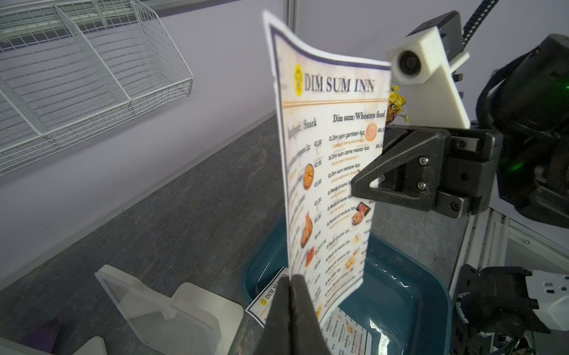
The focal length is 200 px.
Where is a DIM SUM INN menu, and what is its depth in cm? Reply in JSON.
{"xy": [330, 89], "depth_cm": 11.1}
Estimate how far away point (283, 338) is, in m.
0.060
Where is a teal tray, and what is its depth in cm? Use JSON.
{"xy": [400, 305], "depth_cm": 42.3}
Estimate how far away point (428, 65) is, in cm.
13.7
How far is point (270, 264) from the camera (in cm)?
45.6
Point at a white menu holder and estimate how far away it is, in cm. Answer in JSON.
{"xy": [190, 323], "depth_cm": 23.6}
